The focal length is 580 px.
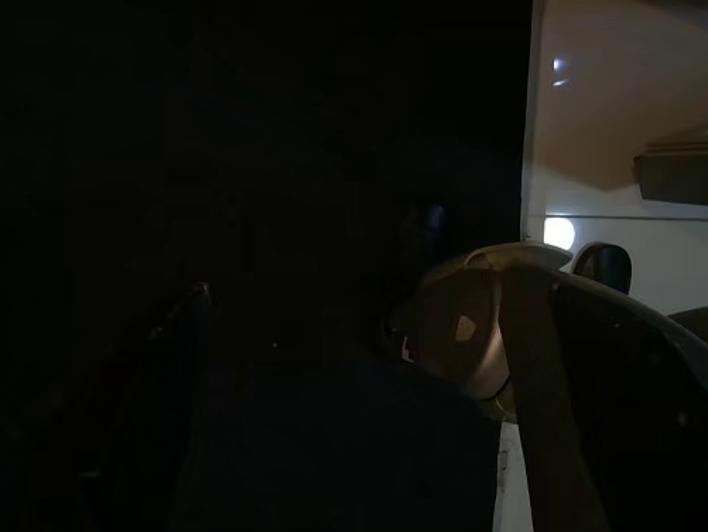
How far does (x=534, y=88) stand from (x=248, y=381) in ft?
1.496

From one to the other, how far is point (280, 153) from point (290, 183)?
3.4 centimetres

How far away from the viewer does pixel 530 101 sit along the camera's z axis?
2.085 feet

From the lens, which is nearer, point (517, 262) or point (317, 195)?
point (517, 262)

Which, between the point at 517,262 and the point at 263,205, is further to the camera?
the point at 263,205

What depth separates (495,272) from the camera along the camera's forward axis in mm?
299

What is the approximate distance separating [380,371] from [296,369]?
0.317 feet

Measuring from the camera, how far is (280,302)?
0.643m

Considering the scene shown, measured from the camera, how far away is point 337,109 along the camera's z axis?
0.623m

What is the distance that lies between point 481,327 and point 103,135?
19.45 inches

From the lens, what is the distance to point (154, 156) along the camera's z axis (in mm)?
616

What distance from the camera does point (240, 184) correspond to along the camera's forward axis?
62.6 cm

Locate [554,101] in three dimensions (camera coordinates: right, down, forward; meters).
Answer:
(0.223, -0.182, 0.629)

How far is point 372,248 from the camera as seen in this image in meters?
0.649

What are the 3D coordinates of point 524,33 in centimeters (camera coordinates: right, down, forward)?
(19.8, -26.9, 65.4)

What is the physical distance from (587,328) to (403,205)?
1.835ft

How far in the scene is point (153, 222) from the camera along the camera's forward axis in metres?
0.624

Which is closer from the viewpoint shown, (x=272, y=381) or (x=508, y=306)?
(x=508, y=306)

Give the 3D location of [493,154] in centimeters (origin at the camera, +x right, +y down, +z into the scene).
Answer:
(16.3, -12.8, 66.1)

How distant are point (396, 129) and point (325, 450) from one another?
0.372 m

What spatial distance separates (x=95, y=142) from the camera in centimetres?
61.0
